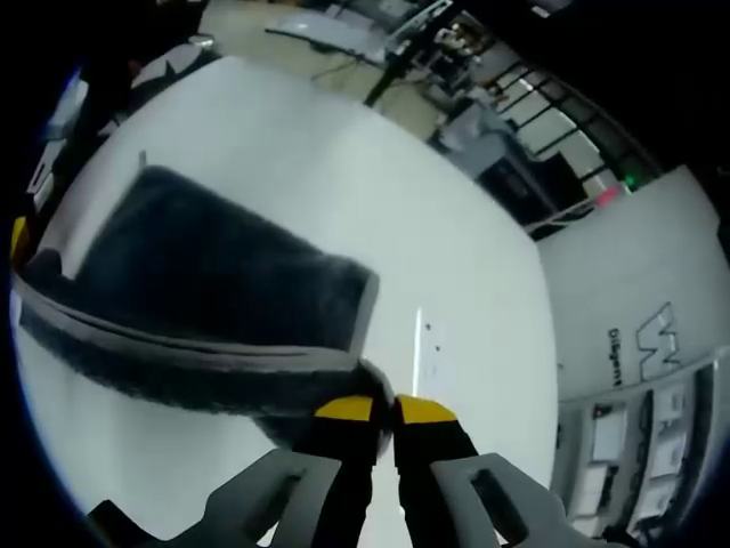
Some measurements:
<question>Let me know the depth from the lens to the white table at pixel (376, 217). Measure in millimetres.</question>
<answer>348 millimetres</answer>
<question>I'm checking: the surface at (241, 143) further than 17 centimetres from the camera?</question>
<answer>yep</answer>
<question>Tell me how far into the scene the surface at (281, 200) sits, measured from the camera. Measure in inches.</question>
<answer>10.5 inches</answer>
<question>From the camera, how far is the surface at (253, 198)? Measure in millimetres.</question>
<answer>247 millimetres</answer>
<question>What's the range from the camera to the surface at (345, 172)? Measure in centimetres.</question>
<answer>34.6 centimetres</answer>
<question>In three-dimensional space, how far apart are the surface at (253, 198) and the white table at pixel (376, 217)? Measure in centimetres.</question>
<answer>17.8 centimetres</answer>
